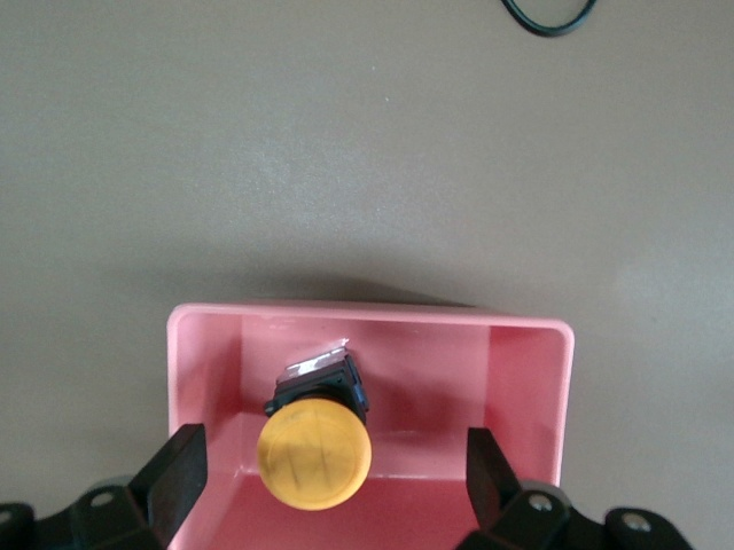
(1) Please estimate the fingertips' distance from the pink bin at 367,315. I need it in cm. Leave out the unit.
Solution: 4.6
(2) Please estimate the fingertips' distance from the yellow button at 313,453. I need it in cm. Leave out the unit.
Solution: 1.9
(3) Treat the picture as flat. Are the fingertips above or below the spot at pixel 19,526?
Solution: above
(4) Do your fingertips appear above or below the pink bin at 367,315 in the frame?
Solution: below
